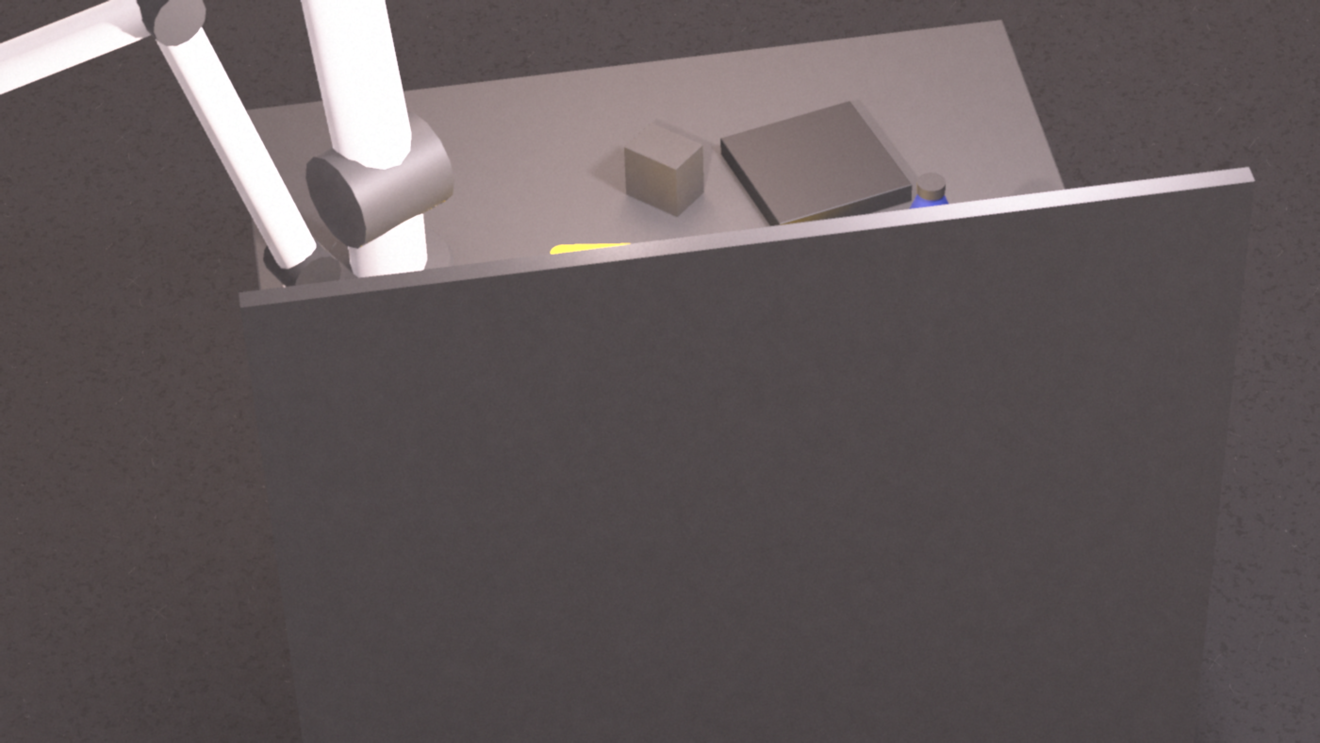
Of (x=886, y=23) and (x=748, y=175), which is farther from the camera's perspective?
(x=886, y=23)

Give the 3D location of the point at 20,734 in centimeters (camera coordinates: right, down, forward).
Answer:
(-76.1, 43.1, 430.8)

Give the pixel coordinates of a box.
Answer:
[664, 170]

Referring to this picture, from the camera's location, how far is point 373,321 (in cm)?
320.0

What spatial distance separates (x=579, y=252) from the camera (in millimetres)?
3206

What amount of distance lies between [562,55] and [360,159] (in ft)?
4.974

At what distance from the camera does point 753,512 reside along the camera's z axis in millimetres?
3437

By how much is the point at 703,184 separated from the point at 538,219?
187 mm

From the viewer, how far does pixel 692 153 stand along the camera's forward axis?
3.953 metres

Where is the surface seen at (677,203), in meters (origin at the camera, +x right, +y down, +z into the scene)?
(0.019, -0.184, 3.967)

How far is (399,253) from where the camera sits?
3832 mm

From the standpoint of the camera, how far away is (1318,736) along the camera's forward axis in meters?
4.248

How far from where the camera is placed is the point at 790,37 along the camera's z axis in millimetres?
5253

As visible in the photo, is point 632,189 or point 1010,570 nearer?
point 1010,570

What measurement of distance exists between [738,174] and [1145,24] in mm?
1410

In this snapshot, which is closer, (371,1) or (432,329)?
(432,329)

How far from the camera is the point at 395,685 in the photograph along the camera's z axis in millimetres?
3522

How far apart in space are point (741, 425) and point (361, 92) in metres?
0.613
